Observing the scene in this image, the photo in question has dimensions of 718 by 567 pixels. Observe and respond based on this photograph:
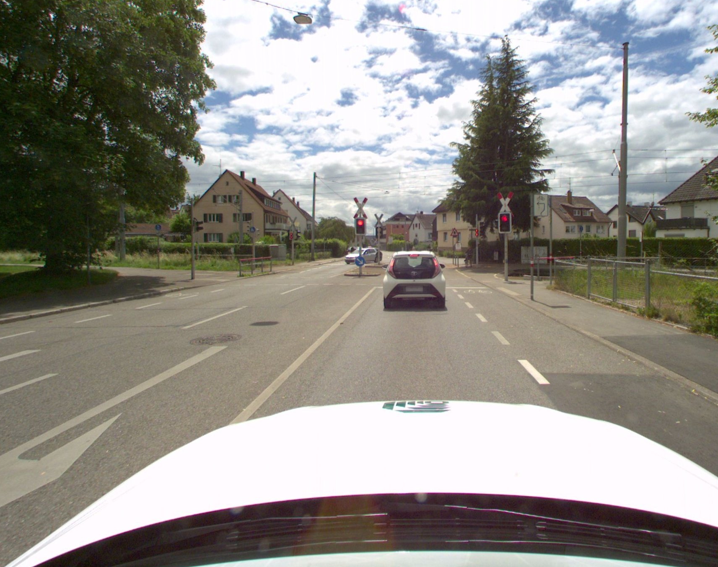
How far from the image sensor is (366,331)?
743 centimetres

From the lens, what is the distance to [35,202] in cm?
1409

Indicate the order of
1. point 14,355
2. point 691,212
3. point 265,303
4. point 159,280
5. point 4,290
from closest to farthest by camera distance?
point 14,355 < point 265,303 < point 4,290 < point 159,280 < point 691,212

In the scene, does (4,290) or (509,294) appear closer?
(509,294)

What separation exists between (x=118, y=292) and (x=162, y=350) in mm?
10695

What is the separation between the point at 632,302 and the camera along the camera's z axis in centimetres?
964

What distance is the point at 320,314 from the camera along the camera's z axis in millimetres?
9770

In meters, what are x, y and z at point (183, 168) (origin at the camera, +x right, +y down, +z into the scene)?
(-8.79, -5.86, 21.62)

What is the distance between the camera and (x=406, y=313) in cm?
949

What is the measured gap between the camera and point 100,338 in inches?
319

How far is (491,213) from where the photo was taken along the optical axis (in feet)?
110

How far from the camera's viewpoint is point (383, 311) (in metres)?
9.93

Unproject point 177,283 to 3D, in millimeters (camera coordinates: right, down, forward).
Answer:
(-7839, -75, 19237)

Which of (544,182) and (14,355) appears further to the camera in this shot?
(544,182)

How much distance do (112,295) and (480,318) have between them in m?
12.6

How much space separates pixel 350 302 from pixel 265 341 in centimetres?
486

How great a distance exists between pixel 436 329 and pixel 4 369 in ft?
20.7

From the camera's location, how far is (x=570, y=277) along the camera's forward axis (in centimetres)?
1296

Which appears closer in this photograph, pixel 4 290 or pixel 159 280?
pixel 4 290

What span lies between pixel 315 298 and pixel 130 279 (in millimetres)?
12375

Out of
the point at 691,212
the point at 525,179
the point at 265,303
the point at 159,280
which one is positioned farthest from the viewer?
the point at 691,212

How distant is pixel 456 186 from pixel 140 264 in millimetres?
24002

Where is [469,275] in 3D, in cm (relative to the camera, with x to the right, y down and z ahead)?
(686, -51, 2427)
